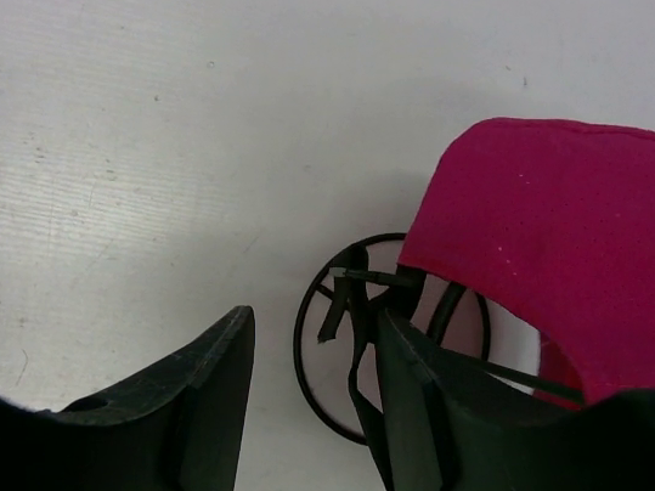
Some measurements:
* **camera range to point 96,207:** 27.0 centimeters.
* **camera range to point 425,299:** 32.8 centimeters.
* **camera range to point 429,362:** 9.6 centimeters.
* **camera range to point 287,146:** 30.2 centimeters.
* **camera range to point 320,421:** 30.8 centimeters.
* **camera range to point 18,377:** 25.8 centimeters.
